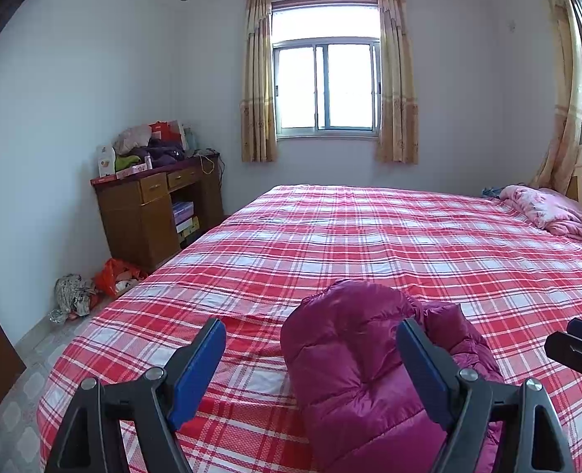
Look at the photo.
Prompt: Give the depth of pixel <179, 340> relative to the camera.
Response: 14.1 inches.

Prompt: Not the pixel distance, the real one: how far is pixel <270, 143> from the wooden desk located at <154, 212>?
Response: 46.5 inches.

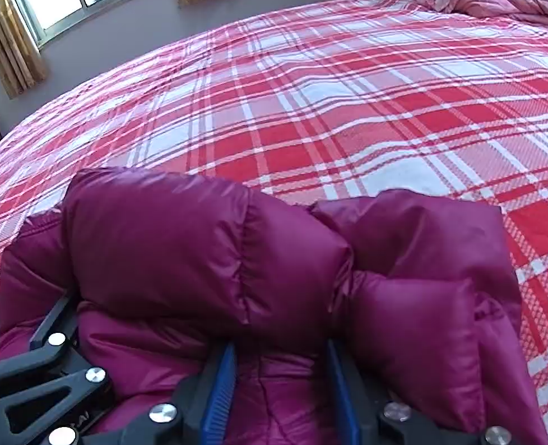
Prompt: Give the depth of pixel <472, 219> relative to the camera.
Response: 4.4 inches.

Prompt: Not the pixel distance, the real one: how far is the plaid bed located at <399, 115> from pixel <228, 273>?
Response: 8.7 inches.

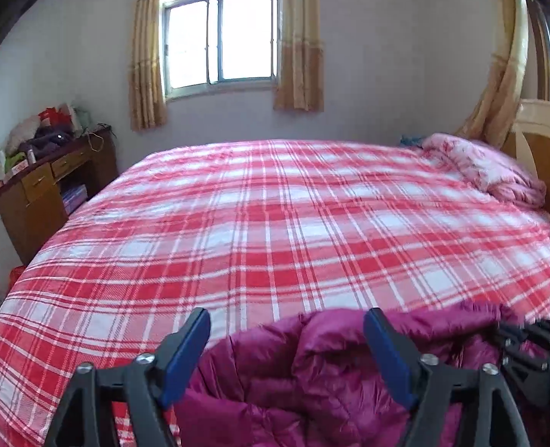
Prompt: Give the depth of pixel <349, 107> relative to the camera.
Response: 68.8 inches.

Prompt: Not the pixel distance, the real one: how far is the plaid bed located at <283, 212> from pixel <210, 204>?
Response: 7.0 inches.

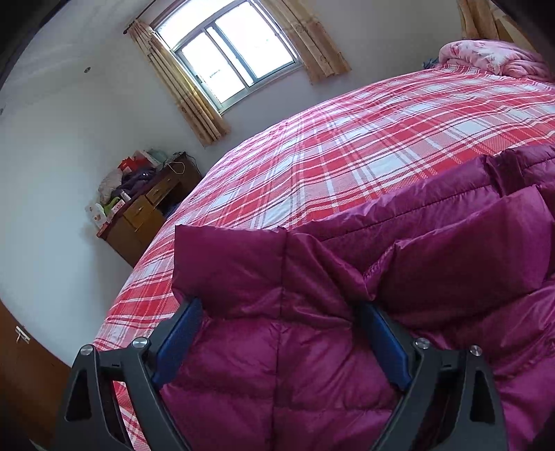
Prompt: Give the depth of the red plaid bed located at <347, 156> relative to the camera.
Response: 11.8 inches.

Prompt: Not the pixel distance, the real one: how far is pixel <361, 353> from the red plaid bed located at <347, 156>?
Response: 11.4 inches.

